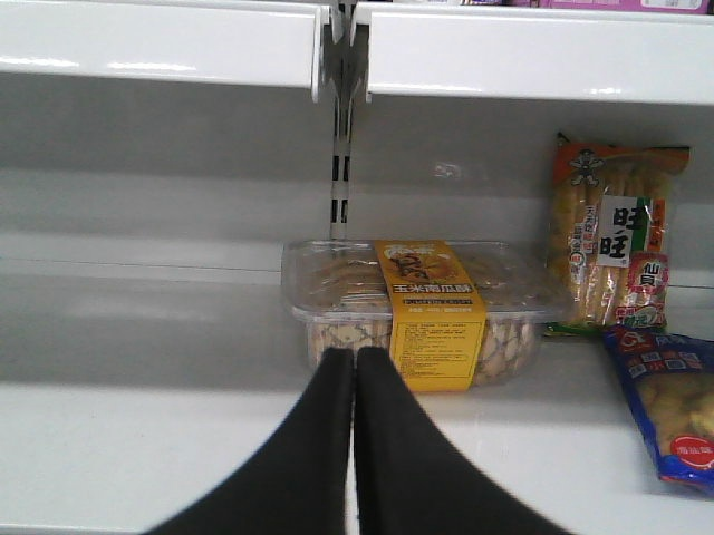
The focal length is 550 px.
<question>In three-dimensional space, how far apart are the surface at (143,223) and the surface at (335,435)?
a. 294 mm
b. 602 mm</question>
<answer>b</answer>
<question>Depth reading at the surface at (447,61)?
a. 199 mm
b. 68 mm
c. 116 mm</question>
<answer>a</answer>
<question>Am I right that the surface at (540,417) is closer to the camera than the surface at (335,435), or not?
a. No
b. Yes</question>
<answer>a</answer>
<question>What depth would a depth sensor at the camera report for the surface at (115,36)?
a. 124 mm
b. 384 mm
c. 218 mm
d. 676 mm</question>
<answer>c</answer>
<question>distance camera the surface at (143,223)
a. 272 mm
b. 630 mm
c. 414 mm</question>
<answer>b</answer>
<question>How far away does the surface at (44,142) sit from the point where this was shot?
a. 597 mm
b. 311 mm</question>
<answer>a</answer>
